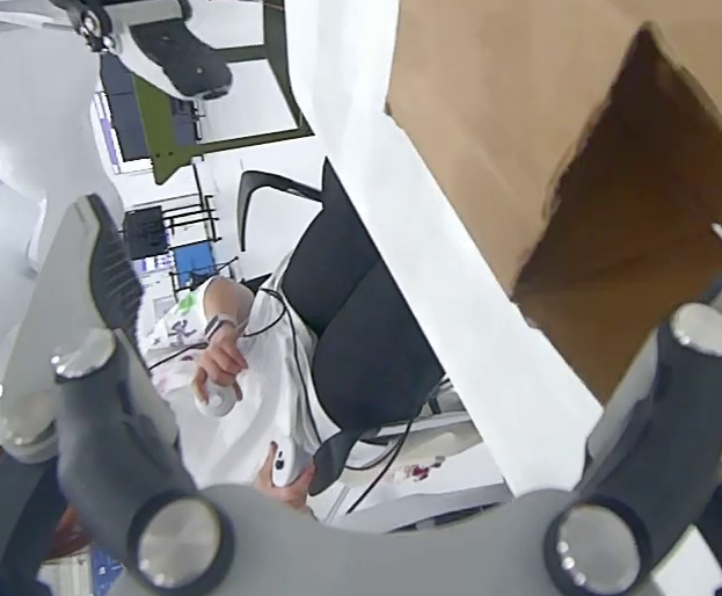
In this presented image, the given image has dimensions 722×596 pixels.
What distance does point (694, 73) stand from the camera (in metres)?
0.071

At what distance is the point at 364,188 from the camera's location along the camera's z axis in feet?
1.609

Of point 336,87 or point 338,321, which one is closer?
point 336,87

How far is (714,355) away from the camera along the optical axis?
0.073m

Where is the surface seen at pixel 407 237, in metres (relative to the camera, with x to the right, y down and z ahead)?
(0.034, -0.048, 0.428)

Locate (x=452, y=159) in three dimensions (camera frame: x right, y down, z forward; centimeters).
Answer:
(2.3, -3.6, 13.9)

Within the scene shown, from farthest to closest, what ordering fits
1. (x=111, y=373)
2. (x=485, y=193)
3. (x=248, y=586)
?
(x=485, y=193) → (x=111, y=373) → (x=248, y=586)

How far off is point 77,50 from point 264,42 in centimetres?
88.4

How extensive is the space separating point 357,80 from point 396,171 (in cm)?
8.5

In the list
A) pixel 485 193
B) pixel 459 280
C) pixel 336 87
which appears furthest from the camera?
pixel 336 87

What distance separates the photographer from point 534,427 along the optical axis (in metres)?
0.339

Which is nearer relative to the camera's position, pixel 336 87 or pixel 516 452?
pixel 516 452

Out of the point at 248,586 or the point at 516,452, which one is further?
the point at 516,452

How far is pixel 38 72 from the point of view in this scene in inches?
14.29

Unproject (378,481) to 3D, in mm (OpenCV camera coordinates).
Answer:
(30, 296, 1009)

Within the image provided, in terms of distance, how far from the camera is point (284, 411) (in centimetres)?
97.7

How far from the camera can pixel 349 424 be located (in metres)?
0.903

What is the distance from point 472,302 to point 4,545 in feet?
1.005

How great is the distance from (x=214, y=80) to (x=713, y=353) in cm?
16.4

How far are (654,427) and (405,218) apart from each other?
0.358 m

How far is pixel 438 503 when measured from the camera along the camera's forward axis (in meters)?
0.625

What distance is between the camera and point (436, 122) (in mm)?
139
